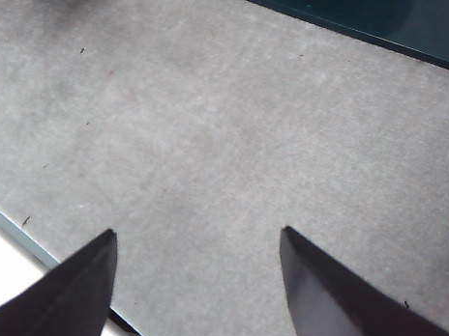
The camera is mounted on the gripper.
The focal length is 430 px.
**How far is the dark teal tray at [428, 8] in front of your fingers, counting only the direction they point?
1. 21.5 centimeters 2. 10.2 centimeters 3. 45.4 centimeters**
1. 21.5 centimeters

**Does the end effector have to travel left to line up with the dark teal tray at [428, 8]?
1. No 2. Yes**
1. No

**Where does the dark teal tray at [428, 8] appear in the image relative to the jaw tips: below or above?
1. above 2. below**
1. above

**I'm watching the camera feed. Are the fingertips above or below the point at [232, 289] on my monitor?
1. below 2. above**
2. above

